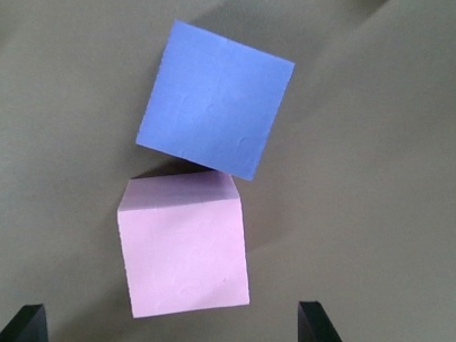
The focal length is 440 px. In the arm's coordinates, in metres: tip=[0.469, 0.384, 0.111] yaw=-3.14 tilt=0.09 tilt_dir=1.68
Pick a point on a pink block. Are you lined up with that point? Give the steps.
Pink block: at (180, 221)
Spot straight below the gripper: (177, 254)
Gap right in the picture ≈ 0.002 m
Gap up in the picture ≈ 0.018 m
Picture right, in the arm's axes = (cos(yaw), sin(yaw)) = (cos(-3.14), sin(-3.14)) = (-1.000, -0.002)
Picture up, in the arm's axes = (-sin(yaw), cos(yaw)) = (0.002, -1.000)
Move = gap right × picture right + gap up × picture up = 0.002 × (-1.000, -0.002) + 0.018 × (0.002, -1.000) = (-0.002, -0.018) m
Target = tip + move = (0.469, 0.384) + (-0.002, -0.018) = (0.467, 0.366) m
Distance to move = √((-0.002)² + (-0.018)²) = 0.018 m
Lined up (within 0.02 m)? 0.018 < 0.02, so yes
